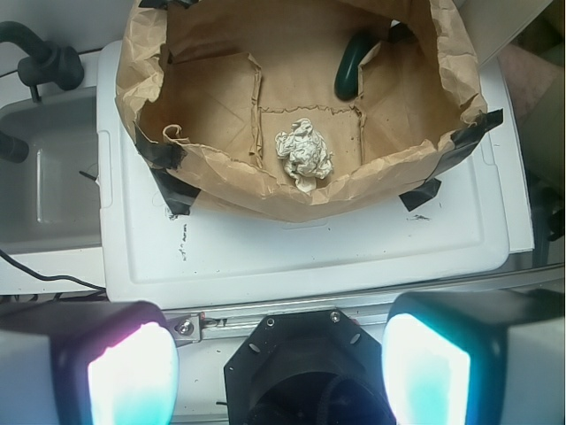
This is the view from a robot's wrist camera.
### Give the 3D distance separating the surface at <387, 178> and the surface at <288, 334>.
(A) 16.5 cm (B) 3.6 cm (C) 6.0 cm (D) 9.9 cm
A

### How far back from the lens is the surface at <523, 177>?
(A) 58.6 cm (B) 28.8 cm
B

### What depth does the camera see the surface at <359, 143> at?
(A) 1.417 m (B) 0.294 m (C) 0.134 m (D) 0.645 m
B

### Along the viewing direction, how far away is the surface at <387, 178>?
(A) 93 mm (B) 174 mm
B

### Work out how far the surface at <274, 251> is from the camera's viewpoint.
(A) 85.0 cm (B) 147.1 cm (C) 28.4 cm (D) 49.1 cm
C

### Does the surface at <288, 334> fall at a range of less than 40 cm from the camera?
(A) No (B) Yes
B

